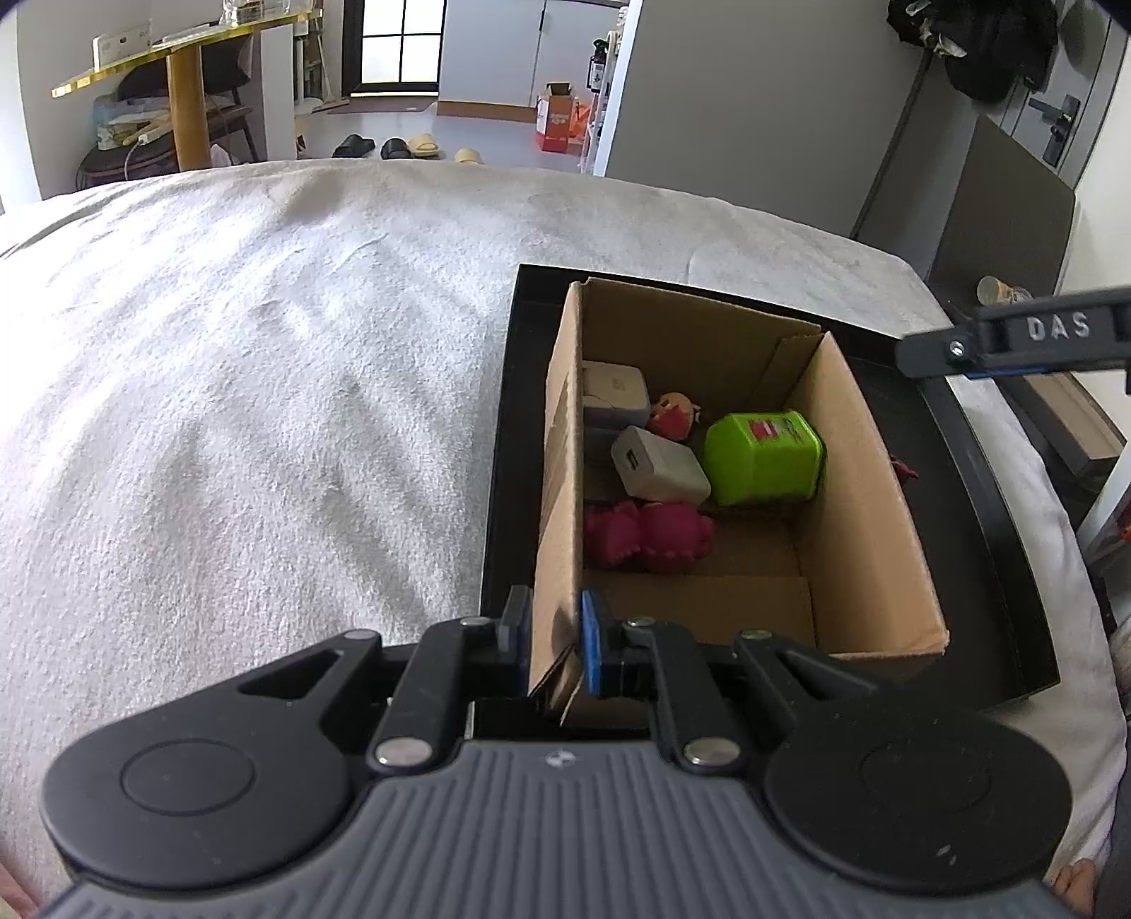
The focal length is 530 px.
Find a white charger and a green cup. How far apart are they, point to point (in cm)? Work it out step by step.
White charger: pixel (658, 465), depth ≈ 25.9 cm
Green cup: pixel (764, 458), depth ≈ 25.8 cm
Difference across the image ≈ 5.7 cm
Depth difference = 25.9 - 25.8 = 0.1 cm
Total distance = √(difference across the image² + depth difference²) = √(5.7² + 0.1²) = 5.7 cm
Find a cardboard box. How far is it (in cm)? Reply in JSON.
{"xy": [877, 495], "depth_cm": 21.7}
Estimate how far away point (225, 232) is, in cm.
47.5
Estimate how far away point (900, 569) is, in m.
0.194
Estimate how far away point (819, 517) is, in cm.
26.3
